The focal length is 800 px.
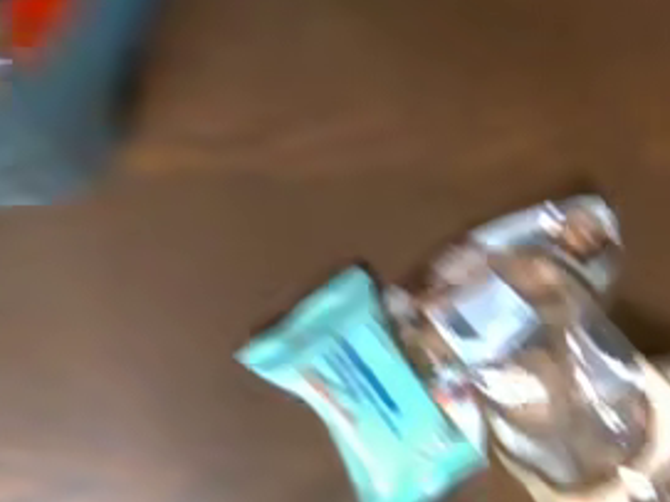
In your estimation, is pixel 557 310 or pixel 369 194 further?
pixel 369 194

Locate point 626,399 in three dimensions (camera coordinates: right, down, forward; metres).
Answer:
(0.153, 0.079, 0.446)

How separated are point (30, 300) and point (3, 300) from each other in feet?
0.054

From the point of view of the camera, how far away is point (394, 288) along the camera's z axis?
19.42 inches

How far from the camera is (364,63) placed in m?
0.510

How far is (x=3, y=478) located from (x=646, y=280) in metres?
0.404

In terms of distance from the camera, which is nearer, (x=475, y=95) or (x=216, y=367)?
(x=216, y=367)

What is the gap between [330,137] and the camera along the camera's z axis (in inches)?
19.73

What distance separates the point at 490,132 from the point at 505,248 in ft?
0.258

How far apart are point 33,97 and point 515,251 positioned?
0.336 meters

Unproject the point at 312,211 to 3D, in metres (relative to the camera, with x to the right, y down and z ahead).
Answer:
(-0.015, -0.024, 0.494)

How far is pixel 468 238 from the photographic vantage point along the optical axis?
19.80 inches

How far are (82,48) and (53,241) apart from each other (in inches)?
11.26

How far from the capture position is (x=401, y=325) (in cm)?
47.8

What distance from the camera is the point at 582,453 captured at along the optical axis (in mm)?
447

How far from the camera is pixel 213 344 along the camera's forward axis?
47.6 cm

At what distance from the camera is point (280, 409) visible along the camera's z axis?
47.6cm

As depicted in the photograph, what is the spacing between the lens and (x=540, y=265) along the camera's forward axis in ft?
1.558

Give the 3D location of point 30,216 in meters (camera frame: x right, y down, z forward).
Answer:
(-0.186, -0.021, 0.472)

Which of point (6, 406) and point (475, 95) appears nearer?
point (6, 406)

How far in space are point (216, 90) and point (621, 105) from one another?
0.254 meters
